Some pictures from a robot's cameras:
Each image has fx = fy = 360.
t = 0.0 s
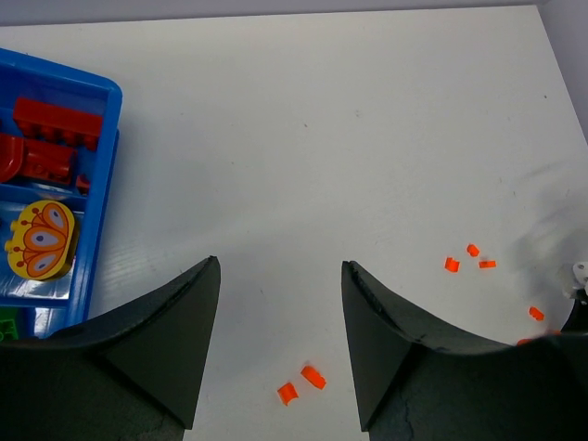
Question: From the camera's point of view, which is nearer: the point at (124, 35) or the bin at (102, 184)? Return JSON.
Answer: {"answer": "bin at (102, 184)"}

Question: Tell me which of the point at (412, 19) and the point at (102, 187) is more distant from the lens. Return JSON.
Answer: {"answer": "point at (412, 19)"}

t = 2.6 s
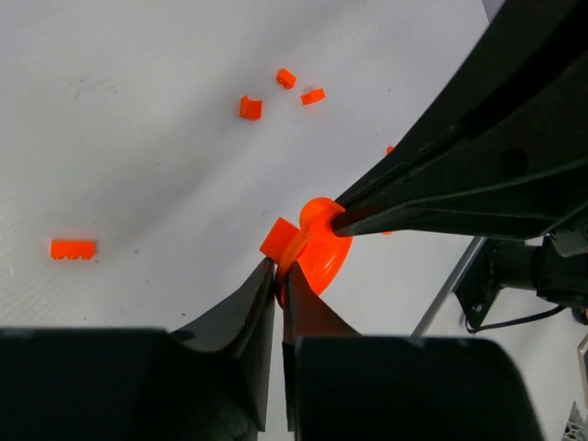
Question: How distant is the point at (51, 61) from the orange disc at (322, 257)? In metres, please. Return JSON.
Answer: {"answer_m": 0.215}

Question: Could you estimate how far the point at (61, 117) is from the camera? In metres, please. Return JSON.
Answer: {"answer_m": 0.230}

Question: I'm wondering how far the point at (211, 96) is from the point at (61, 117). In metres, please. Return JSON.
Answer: {"answer_m": 0.107}

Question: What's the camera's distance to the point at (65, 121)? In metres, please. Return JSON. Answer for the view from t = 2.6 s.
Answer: {"answer_m": 0.232}

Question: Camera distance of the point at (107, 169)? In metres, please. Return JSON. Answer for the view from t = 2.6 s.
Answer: {"answer_m": 0.246}

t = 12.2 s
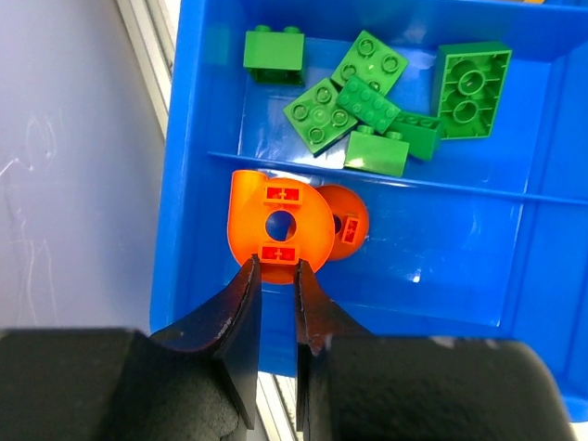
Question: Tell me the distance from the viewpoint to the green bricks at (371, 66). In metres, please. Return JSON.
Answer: {"answer_m": 0.200}

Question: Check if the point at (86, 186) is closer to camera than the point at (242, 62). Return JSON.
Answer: {"answer": true}

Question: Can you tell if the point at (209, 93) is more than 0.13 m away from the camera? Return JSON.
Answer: {"answer": true}

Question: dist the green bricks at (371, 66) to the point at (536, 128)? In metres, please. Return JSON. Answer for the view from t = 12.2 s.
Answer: {"answer_m": 0.106}

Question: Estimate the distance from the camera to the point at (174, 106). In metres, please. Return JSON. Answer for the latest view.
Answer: {"answer_m": 0.153}

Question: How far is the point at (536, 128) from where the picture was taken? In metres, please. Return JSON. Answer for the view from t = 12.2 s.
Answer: {"answer_m": 0.213}

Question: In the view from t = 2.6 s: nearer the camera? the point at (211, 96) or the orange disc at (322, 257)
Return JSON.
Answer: {"answer": "orange disc at (322, 257)"}

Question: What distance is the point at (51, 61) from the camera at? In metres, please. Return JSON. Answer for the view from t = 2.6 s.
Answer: {"answer_m": 0.228}

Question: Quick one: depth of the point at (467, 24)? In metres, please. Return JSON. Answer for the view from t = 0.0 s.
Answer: {"answer_m": 0.614}

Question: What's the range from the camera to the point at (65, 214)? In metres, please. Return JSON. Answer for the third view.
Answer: {"answer_m": 0.153}

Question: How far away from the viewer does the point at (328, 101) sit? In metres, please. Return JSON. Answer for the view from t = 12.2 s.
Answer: {"answer_m": 0.202}

